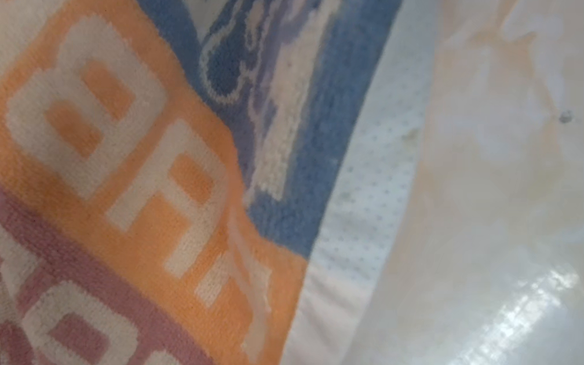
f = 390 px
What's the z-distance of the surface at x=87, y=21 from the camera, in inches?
Roughly 4.0 inches from the viewpoint.
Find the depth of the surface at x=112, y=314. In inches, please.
The camera is 4.6 inches from the surface at x=112, y=314.
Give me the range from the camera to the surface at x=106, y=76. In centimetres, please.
10.7 centimetres or so.
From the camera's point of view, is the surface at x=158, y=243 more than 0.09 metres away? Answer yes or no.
Yes
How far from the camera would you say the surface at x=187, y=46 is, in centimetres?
That's 12.3 centimetres.
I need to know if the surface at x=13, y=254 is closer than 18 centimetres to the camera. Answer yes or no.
Yes
